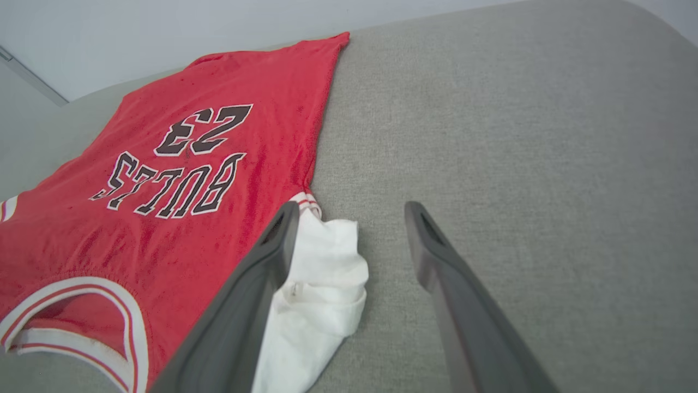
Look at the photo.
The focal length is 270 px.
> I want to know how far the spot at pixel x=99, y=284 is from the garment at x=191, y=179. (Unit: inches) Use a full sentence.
A string stretched from the spot at pixel x=99, y=284 to the garment at x=191, y=179 would measure 4.8 inches.
